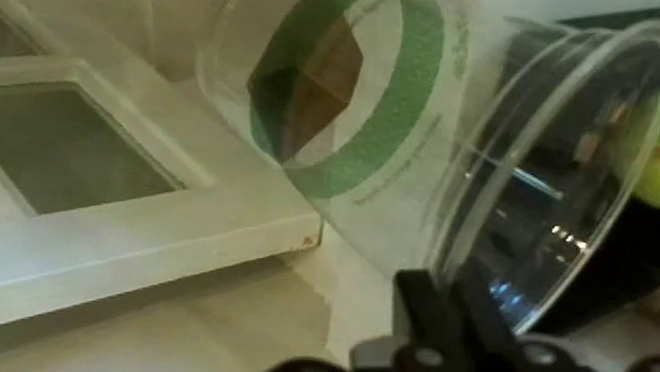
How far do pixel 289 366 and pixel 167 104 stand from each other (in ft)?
1.54

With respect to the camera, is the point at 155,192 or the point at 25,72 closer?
the point at 155,192

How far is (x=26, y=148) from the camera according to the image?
0.50 meters

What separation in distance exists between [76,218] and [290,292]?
6.15 inches

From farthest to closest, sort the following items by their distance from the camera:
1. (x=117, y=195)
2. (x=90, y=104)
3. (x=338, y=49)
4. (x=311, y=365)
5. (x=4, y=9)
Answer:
(x=4, y=9)
(x=90, y=104)
(x=117, y=195)
(x=338, y=49)
(x=311, y=365)

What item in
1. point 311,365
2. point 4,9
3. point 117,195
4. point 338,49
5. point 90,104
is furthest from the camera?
point 4,9

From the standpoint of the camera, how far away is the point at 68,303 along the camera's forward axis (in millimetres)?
398

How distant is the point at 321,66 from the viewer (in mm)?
206

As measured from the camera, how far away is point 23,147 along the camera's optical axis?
1.640ft

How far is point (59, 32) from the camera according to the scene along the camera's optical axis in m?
0.65

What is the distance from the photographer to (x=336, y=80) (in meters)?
0.20

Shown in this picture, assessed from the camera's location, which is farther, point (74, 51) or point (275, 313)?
point (74, 51)

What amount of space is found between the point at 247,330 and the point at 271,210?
78 mm

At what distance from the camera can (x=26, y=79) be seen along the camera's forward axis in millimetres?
589

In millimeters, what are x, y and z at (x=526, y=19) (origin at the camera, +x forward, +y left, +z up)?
(336, -82, 69)

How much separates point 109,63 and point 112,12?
0.20m

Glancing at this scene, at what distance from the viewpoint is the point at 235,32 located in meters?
0.23

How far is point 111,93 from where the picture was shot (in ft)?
1.89

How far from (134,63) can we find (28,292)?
0.28m

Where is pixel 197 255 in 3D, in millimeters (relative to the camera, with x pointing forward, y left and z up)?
(446, 76, -40)

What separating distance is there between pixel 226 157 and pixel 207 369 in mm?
142

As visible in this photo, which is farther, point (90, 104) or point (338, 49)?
point (90, 104)

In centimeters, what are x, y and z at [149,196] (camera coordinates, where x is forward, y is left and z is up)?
(46.8, 10.8, -0.6)
